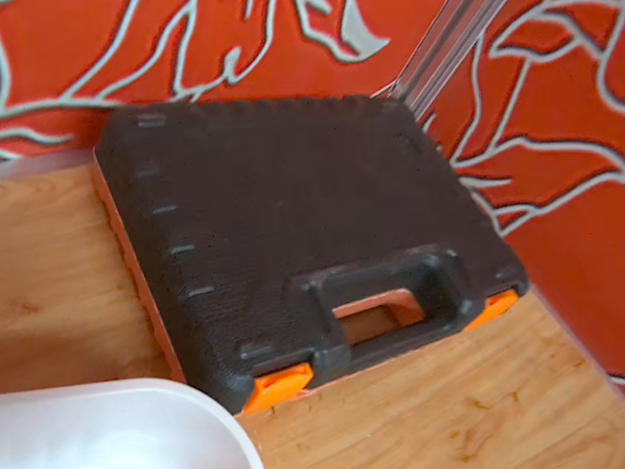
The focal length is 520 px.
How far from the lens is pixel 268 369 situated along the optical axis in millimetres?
259

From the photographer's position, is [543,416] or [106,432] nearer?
[106,432]

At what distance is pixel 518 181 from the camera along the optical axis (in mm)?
576

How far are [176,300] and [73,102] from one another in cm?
17.5

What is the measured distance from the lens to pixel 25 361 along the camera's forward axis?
24.9 centimetres

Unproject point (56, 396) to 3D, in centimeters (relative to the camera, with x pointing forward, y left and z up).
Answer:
(18.6, 10.1, -6.0)

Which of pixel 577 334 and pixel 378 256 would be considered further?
pixel 577 334

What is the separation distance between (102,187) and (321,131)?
15.9cm

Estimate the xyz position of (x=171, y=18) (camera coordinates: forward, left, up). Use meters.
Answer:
(0.360, 0.097, 0.134)

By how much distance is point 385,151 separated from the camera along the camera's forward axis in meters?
0.413

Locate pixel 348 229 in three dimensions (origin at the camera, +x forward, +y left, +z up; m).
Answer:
(0.341, -0.020, 0.001)

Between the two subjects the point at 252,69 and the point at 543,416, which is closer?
the point at 543,416

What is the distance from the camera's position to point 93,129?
37.6 cm

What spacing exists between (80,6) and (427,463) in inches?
13.32

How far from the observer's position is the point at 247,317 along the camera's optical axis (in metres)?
0.266

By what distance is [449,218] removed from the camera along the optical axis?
1.307ft

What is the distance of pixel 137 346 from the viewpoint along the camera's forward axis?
0.936ft

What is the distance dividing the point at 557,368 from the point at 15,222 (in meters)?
0.416

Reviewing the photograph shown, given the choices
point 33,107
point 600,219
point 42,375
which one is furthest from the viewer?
point 600,219

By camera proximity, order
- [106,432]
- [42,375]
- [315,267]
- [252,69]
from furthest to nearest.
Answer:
[252,69] > [315,267] > [42,375] > [106,432]

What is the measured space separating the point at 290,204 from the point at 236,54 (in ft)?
0.499

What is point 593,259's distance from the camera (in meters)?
0.540

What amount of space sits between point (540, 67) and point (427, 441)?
1.166ft
